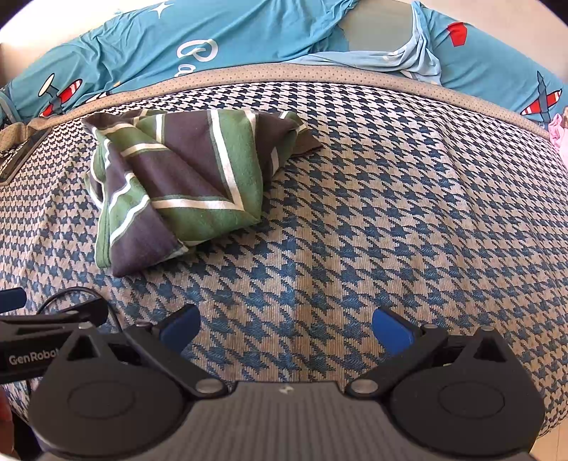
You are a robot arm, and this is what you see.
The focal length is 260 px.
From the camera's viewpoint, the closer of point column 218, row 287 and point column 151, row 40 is point column 218, row 287.
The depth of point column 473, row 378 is 2 inches.
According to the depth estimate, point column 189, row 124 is 8 inches from the camera.
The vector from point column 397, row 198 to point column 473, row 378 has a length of 8 inches.
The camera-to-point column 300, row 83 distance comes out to 14 inches.
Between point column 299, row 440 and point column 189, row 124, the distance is 9 inches.
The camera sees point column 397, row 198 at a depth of 9 inches.
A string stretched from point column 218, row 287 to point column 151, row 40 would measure 18 inches.
